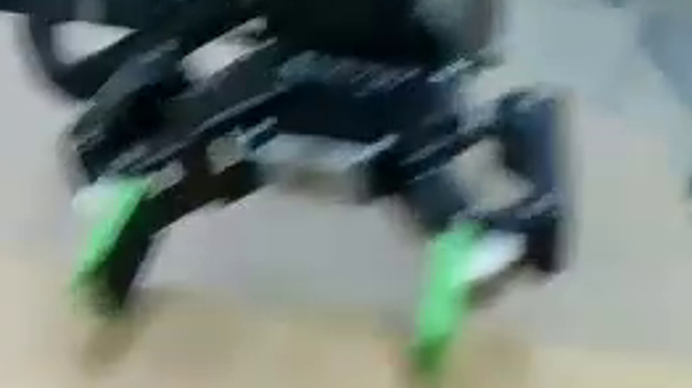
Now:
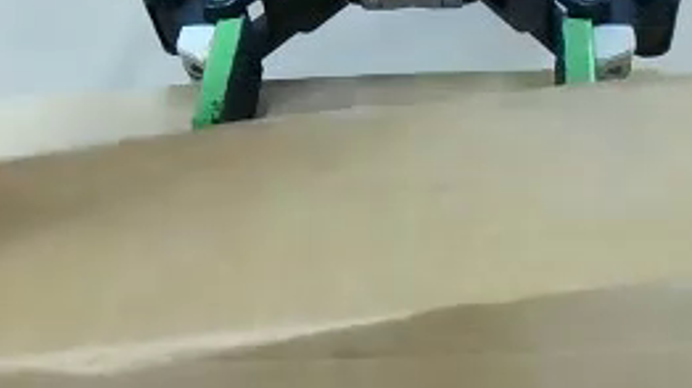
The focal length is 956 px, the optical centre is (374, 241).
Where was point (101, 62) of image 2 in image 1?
[31, 187]
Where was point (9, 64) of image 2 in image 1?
out of view
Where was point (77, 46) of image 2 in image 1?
[10, 164]
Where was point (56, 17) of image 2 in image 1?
out of view
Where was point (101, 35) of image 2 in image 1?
[34, 158]
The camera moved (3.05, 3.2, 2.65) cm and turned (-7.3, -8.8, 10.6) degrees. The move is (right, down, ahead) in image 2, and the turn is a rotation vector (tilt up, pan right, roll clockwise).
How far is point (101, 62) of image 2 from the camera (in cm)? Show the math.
In image 1: (31, 187)
Lens distortion: too large to triangulate
Depth ≈ 52.1 cm
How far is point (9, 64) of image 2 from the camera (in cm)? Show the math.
In image 1: out of view, so can't triangulate
Depth ≈ 53.2 cm
